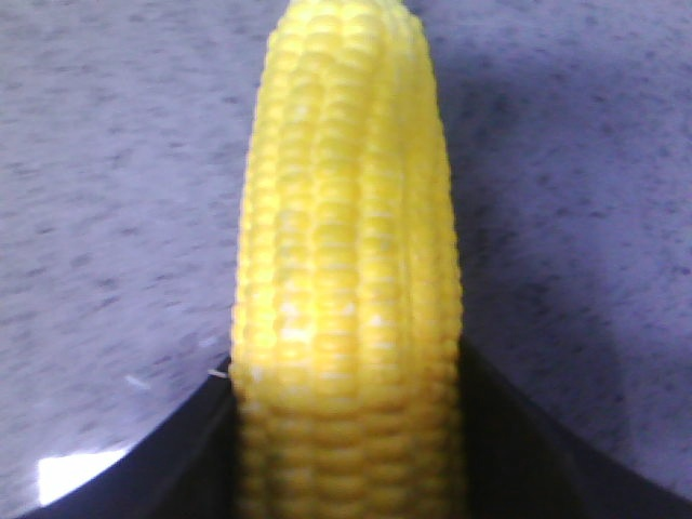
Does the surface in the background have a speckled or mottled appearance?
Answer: Yes, the background surface has a mottled appearance.
What's the camera's distance to the point at [566, 296] in millimetres? A rough figure will do. Answer in JSON.
Answer: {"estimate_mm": 155}
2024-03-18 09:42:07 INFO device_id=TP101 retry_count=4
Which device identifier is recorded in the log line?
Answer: TP101
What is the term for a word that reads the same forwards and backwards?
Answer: Such a word is called a palindrome.
Which is the closer of the two, the point at [323, 171] or the point at [50, 395]? Answer in JSON.
Answer: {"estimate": "point at [323, 171]"}
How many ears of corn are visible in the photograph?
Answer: There is one ear of corn visible.
In this picture, how far from the camera is the corn at [346, 271] in millimetres? A rough figure will do. Answer in JSON.
Answer: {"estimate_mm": 88}
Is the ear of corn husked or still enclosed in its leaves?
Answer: The ear of corn is husked, with its kernels fully exposed.
